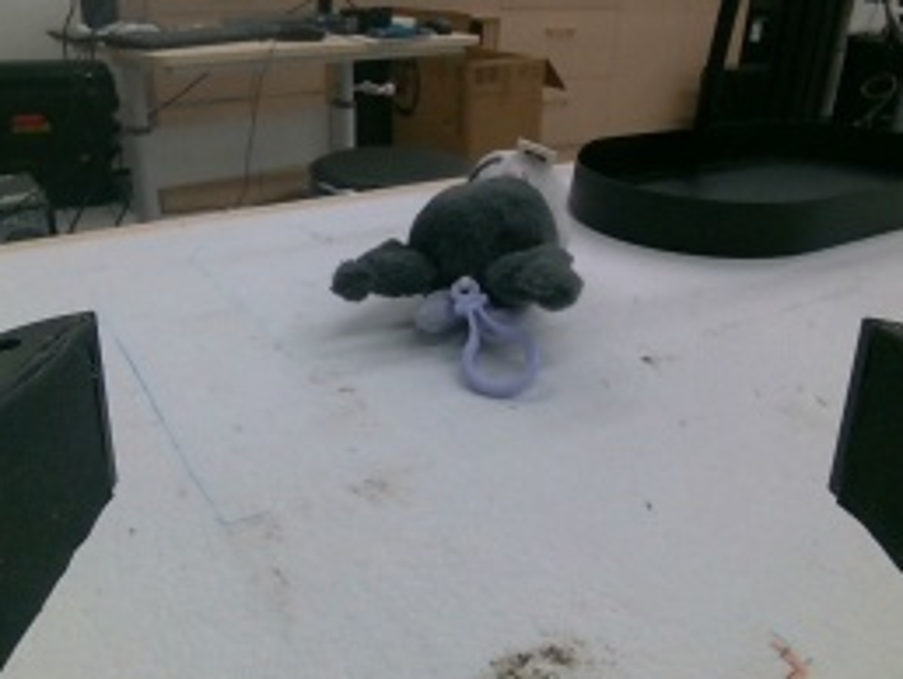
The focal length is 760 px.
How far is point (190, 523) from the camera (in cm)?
20.2
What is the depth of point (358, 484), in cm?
21.8
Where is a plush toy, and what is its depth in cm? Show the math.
Position in the image: (481, 257)
Edges: (429, 332), (530, 185)
Apparent span = √((530 - 429)² + (332 - 185)²) = 178 px
Physical span ≈ 7.3 cm
Depth = focal length × physical span / apparent span = 760 × 7.3 / 178 = 31.2 cm
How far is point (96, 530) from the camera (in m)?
0.199
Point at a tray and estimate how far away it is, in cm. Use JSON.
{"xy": [666, 208], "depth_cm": 39.1}
